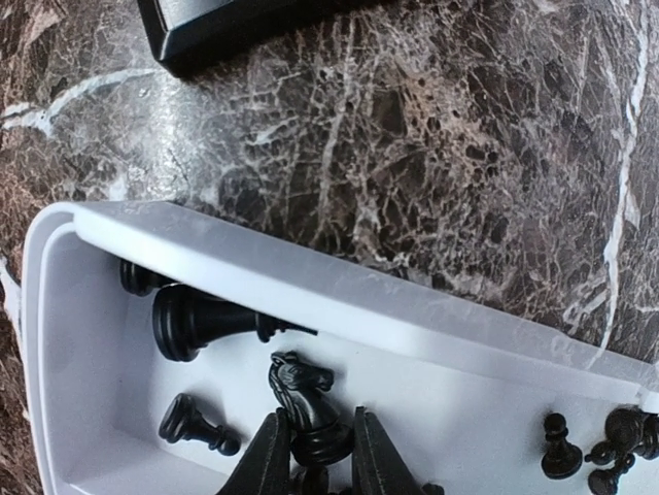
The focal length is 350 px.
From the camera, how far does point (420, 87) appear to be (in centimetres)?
8.6

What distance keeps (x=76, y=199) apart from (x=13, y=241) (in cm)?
3.7

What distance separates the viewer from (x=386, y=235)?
92 mm

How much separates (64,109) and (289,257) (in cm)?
9.2

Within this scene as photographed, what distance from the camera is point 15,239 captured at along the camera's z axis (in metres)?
0.095

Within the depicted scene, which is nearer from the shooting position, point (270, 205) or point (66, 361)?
point (66, 361)

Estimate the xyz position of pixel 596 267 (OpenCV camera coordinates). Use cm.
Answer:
(9.1, 0.6, 9.1)

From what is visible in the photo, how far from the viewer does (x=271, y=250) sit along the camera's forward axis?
0.074 metres

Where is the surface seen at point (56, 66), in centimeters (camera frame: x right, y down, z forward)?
(-9.0, -6.2, 8.6)

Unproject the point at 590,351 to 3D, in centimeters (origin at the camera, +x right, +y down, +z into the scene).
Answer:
(8.6, 3.2, 8.6)

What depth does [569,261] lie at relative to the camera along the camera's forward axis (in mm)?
91

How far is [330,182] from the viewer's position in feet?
0.296

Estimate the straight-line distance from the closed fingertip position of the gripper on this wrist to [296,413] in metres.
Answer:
0.013

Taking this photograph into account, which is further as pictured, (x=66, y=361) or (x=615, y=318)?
(x=615, y=318)

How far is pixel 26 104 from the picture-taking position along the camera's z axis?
8.8 cm

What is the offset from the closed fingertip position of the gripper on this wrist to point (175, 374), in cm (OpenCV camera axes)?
(-4.3, -1.5, 0.0)

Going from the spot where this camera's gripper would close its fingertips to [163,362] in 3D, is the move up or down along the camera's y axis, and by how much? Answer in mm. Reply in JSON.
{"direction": "up", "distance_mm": 18}

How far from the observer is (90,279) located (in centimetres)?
6.7

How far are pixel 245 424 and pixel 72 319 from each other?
5.9 cm

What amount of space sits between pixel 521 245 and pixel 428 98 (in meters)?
0.049

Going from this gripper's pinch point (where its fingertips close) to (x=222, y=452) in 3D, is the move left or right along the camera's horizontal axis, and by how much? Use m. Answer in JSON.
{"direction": "left", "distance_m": 0.030}

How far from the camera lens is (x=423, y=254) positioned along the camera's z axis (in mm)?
92

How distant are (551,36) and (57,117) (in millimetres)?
162

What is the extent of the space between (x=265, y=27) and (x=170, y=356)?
85 millimetres
